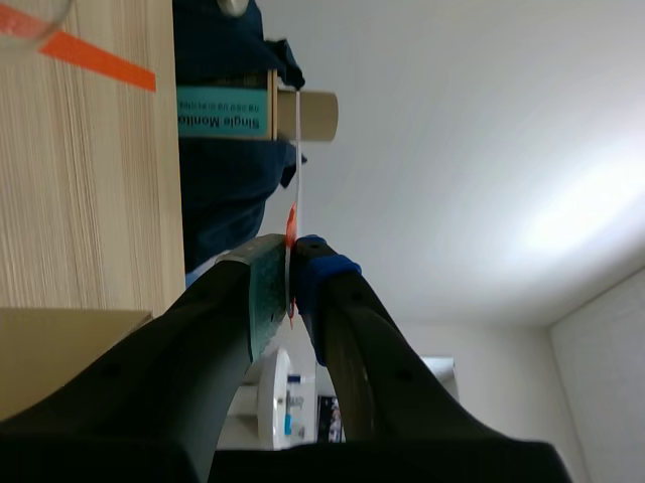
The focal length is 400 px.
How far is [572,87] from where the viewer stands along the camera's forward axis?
3.365 feet

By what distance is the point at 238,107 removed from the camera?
547 millimetres

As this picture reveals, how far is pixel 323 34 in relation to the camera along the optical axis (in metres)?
0.942

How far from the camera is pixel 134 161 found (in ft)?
1.217

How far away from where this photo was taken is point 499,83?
3.376ft

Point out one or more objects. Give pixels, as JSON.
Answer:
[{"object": "paddle", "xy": [297, 151]}]

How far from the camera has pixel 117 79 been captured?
0.336 m

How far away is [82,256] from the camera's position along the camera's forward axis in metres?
0.292

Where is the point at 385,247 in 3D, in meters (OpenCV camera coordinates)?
(0.251, 0.034, 1.752)

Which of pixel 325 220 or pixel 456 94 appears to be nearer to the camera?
pixel 456 94

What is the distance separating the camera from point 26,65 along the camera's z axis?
0.764 ft

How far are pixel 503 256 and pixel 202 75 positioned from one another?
5.201ft

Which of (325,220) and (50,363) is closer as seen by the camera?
(50,363)

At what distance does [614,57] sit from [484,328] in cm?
187.3

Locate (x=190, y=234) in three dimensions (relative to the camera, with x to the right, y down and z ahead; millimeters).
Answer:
(-210, -7, 599)

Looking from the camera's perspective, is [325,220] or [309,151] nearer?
[309,151]

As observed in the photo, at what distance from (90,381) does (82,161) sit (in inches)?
11.14

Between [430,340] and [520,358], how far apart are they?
1.809 ft
